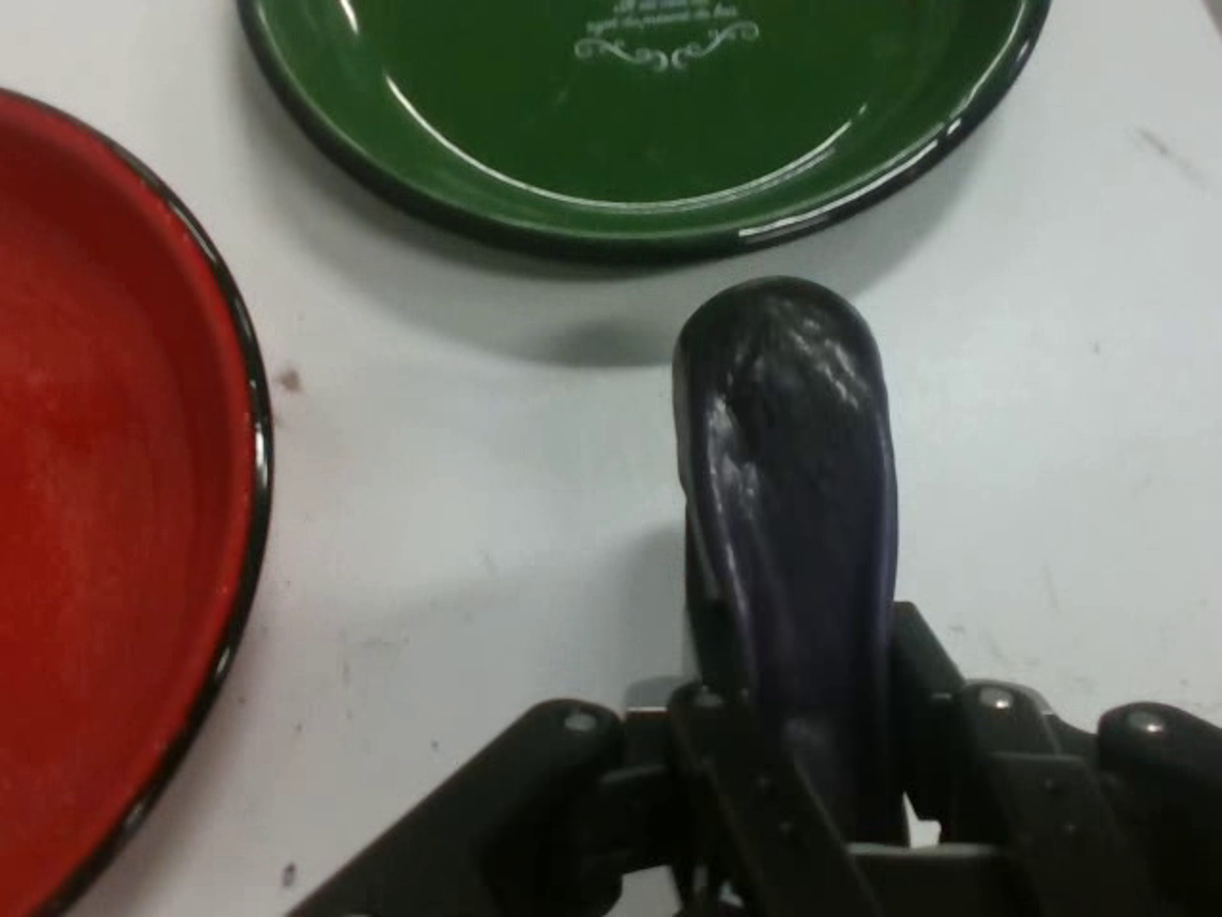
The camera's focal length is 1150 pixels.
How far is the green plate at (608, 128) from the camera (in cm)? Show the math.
Real span ≈ 17.2 cm
Edge pixels: (306, 128), (970, 128)
Span in pixels = 970 - 306 = 664 px
Distance from the camera = focal length × real span / span in pixels = 1150 × 17.2 / 664 = 29.8 cm
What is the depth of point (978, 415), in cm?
29.6
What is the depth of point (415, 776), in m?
0.265
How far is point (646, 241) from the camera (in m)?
0.288
